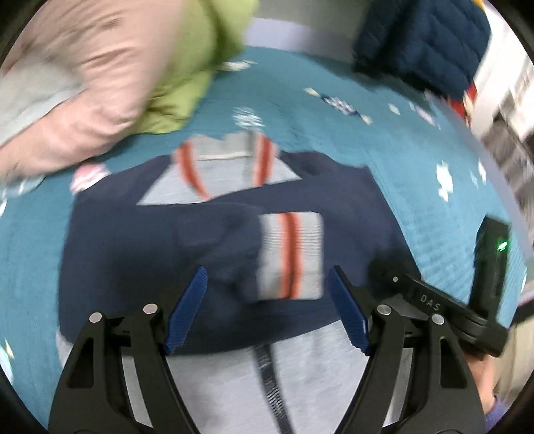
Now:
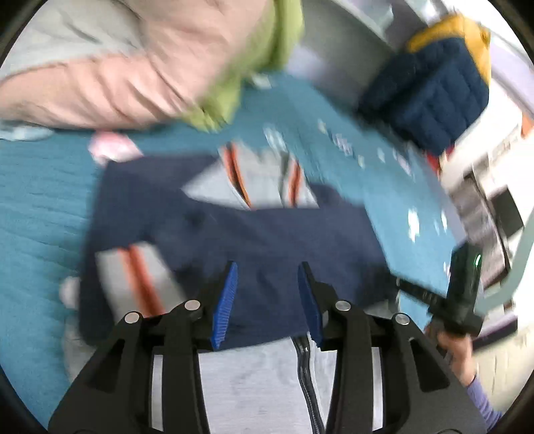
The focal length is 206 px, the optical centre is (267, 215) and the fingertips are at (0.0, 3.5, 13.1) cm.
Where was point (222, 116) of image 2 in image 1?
[179, 113]
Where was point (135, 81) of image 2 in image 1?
[78, 119]
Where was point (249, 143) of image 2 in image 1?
[215, 130]
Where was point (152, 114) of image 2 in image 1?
[101, 140]
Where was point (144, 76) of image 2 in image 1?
[83, 112]
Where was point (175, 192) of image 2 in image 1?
[131, 203]
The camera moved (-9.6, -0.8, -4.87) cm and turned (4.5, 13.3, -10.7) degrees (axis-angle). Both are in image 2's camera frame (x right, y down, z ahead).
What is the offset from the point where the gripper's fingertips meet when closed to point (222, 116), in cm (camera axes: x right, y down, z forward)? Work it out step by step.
Match in image 1: (179, 113)
Lens distortion: too large to triangulate
Depth by eye ≈ 29.5 cm
Right of the camera ≈ -7.2 cm
Down from the camera ≈ -15.8 cm
From the fingertips = (right, down, depth) - fingertips = (-7.2, -15.8, 29.5) - (0.0, 3.5, 13.1) = (-7.2, -19.3, 16.4) cm
Between the fingers? no
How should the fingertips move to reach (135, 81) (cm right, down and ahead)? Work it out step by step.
Match in image 1: (78, 119)
Lens distortion: too large to triangulate
Depth by eye ≈ 15.7 cm
Right of the camera ≈ -14.9 cm
Down from the camera ≈ -15.1 cm
From the fingertips = (right, down, depth) - fingertips = (-14.9, -15.1, 15.7) - (0.0, 3.5, 13.1) = (-14.9, -18.6, 2.6) cm
Between the fingers? no
